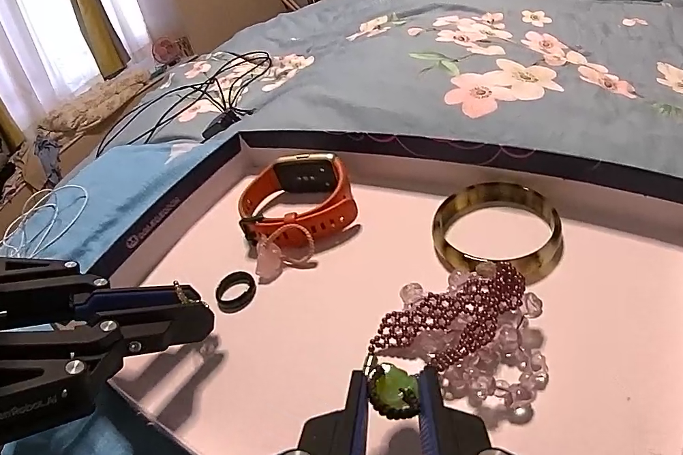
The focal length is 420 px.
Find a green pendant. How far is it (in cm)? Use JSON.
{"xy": [392, 388], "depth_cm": 11.9}
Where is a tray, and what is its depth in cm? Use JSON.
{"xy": [634, 324], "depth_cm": 14.9}
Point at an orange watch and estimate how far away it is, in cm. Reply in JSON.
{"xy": [305, 173], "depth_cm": 24.1}
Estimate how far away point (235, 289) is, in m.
0.207
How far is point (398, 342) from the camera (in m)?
0.161
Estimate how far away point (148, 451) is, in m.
0.150
